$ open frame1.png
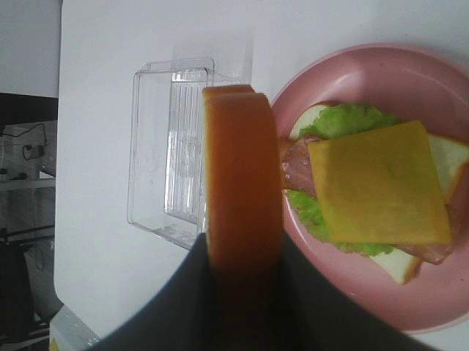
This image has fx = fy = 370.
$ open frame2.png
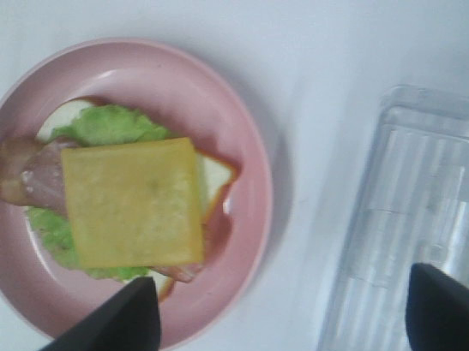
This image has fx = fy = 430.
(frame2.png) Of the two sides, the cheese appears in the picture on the left.
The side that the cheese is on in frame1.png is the right.
